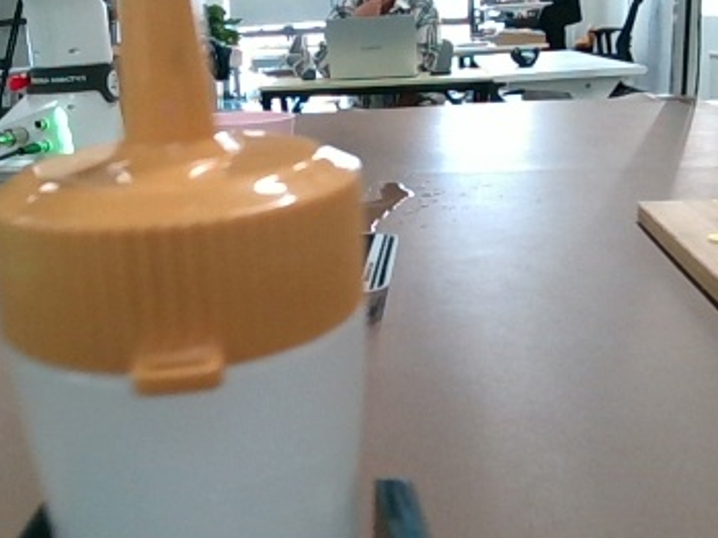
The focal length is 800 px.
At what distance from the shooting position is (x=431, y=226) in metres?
0.719

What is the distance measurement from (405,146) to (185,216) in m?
1.103

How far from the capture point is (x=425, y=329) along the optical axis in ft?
1.581

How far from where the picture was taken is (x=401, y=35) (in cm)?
275.6

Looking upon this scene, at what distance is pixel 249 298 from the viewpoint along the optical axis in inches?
3.63

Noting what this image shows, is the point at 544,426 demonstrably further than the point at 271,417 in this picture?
Yes

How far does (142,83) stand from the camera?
0.101m

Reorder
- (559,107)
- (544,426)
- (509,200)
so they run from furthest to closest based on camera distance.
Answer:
(559,107)
(509,200)
(544,426)

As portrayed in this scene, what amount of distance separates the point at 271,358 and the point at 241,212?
0.062ft

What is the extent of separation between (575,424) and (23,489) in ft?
0.786

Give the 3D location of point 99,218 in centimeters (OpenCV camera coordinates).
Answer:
(-3.0, -0.6, 8.8)

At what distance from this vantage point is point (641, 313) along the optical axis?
495 mm

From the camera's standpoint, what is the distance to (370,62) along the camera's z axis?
9.219 ft

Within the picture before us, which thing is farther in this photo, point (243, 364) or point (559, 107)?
point (559, 107)

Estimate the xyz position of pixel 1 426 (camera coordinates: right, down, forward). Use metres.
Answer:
(-0.173, 0.076, 0.374)

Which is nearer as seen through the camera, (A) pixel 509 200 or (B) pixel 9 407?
(B) pixel 9 407

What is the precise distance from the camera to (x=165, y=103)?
10.1 cm

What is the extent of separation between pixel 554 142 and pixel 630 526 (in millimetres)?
919

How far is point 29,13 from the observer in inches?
40.53

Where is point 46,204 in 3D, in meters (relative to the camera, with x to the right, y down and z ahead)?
(-0.038, -0.008, 0.093)

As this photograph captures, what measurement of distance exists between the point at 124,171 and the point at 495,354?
0.365m

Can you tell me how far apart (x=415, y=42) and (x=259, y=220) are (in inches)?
109.85

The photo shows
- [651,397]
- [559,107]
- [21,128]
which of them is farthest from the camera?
[559,107]
